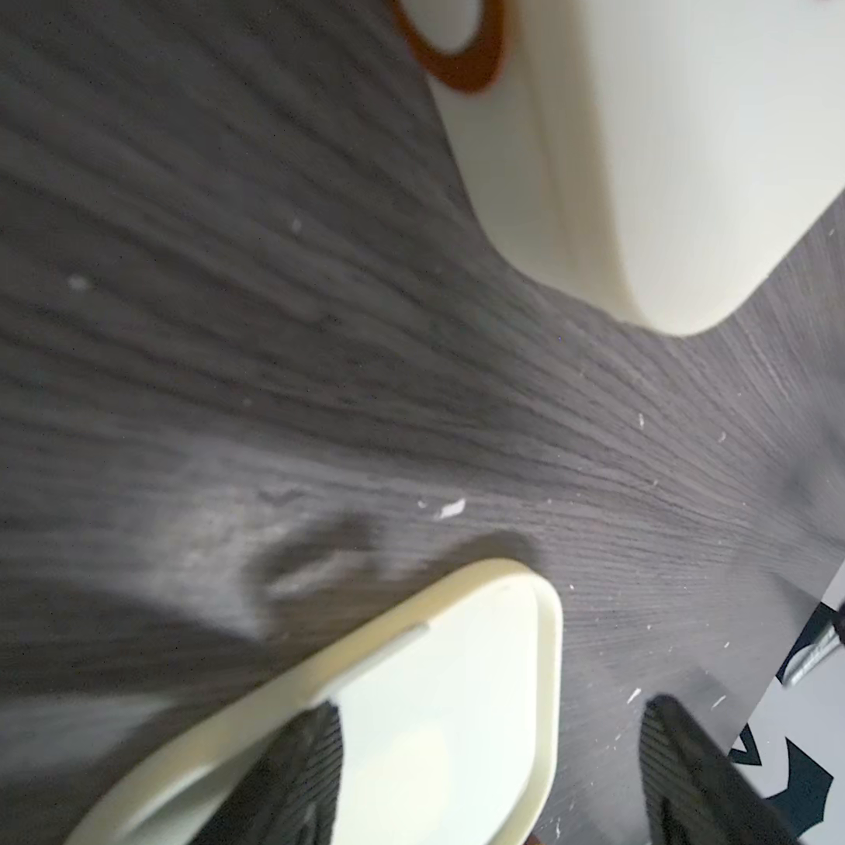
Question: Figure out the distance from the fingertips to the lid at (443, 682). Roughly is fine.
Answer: 0.02 m.

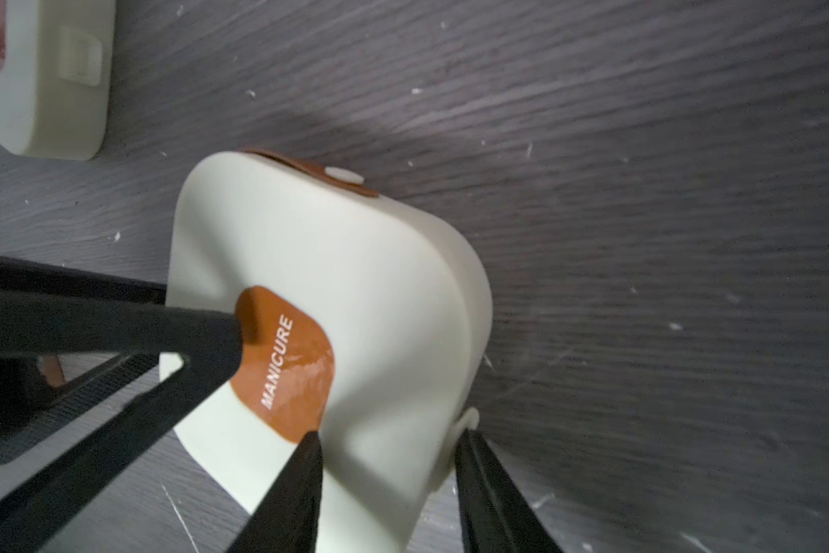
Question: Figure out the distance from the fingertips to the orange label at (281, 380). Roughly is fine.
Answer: 0.04 m.

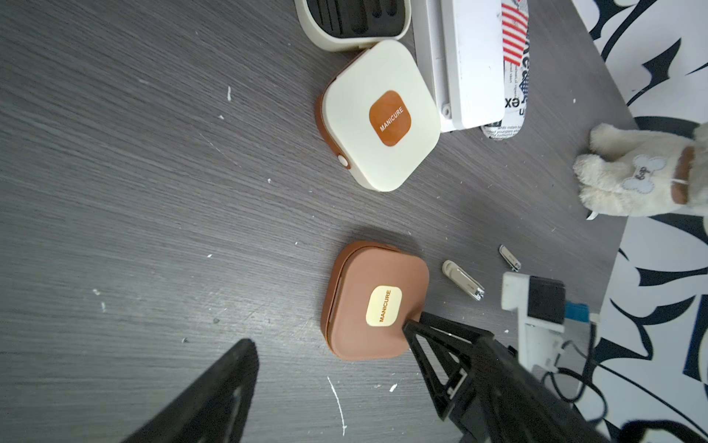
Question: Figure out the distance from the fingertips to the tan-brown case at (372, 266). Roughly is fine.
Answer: 0.15 m.

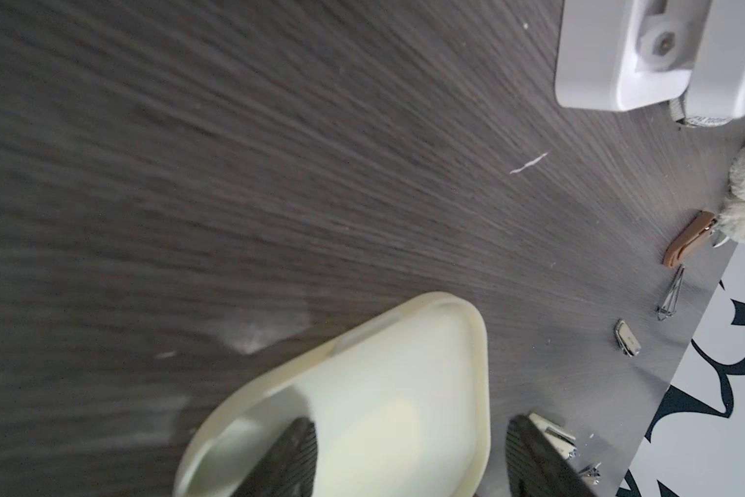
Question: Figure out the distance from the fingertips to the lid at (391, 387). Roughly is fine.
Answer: 0.02 m.

